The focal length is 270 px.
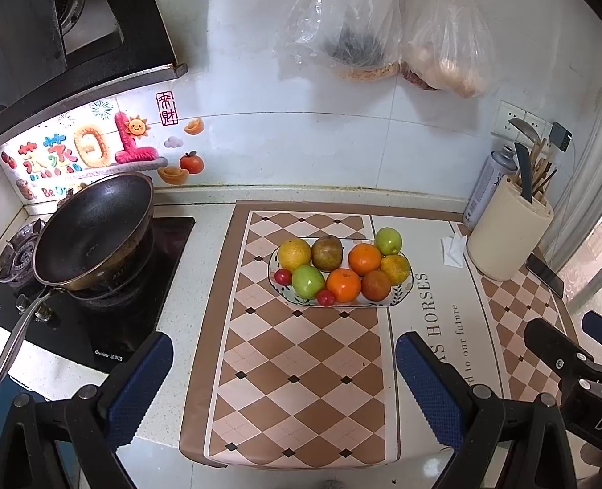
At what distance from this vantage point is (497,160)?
1.592 ft

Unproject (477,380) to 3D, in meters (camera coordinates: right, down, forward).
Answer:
(0.321, 0.237, 0.369)

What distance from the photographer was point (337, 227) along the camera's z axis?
0.612m

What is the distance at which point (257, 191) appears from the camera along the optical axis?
643mm

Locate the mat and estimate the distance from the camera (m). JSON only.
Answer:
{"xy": [294, 379], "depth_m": 0.386}

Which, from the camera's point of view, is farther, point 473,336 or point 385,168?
point 385,168

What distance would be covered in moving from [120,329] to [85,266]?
16.3cm

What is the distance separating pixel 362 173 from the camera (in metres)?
0.615

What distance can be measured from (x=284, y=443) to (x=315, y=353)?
15.4 centimetres

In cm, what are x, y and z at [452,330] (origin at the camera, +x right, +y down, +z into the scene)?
(28.7, 15.8, 44.1)

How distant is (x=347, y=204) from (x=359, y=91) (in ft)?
0.933

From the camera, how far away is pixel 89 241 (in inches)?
18.92

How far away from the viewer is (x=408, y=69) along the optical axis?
0.391m

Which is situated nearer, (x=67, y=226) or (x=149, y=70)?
(x=149, y=70)

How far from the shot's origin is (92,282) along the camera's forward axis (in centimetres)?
35.6

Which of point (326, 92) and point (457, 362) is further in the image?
point (326, 92)

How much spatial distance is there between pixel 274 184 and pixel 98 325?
506 millimetres

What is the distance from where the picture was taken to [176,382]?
0.366 meters
